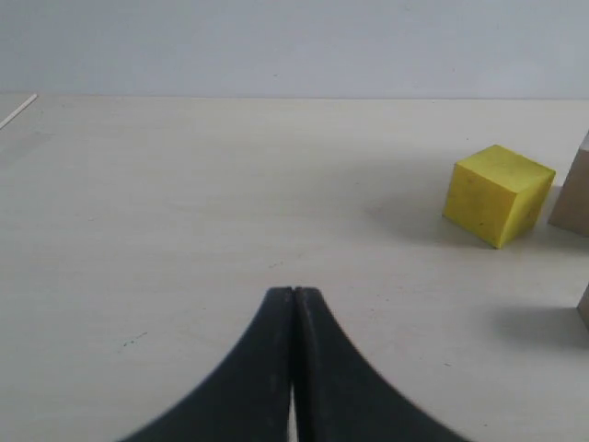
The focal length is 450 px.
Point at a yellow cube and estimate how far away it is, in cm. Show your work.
Pixel: (498, 192)
Endpoints: (453, 175), (538, 215)
Apparent size = sqrt((538 - 453)**2 + (215 - 175)**2) = 94 px
True size ~ 8.4 cm
Distance from the camera = focal length * true size / apparent size = 450 * 8.4 / 94 = 40.2 cm
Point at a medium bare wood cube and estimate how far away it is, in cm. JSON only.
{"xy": [569, 215], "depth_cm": 42.1}
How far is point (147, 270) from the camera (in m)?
0.374
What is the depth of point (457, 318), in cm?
33.7
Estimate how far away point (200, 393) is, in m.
0.070
